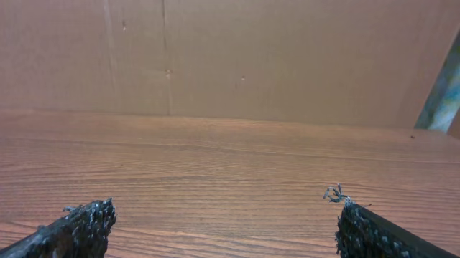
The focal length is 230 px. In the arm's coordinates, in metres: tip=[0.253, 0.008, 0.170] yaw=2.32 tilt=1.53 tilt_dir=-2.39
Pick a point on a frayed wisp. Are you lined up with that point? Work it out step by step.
Frayed wisp: pixel (333, 192)
Spot straight below the gripper: below the image
Error right in the image: about 0.177 m
Error up in the image: about 0.225 m
Image right, in the arm's axes = (cos(yaw), sin(yaw)) = (cos(2.32), sin(2.32)) = (-0.681, 0.732)
Image up, in the arm's axes = (-sin(yaw), cos(yaw)) = (-0.732, -0.681)
Move = error right * image right + error up * image up = 0.177 * (-0.681, 0.732) + 0.225 * (-0.732, -0.681) = (-0.285, -0.024) m
New position = tip + move = (0.253, 0.008) + (-0.285, -0.024) = (-0.032, -0.016) m
Distance to move = sqrt((-0.285)^2 + (-0.024)^2) = 0.286 m
Lined up (within 0.02 m)? 0.286 >= 0.02, so no
